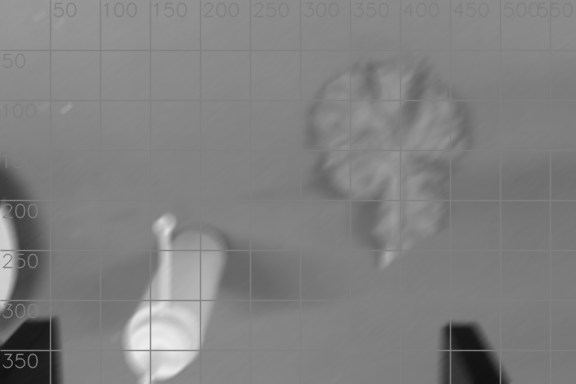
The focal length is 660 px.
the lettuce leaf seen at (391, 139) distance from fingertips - 362 millimetres
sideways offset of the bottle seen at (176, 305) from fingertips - left: 65 millimetres
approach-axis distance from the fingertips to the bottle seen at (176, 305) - 243 millimetres
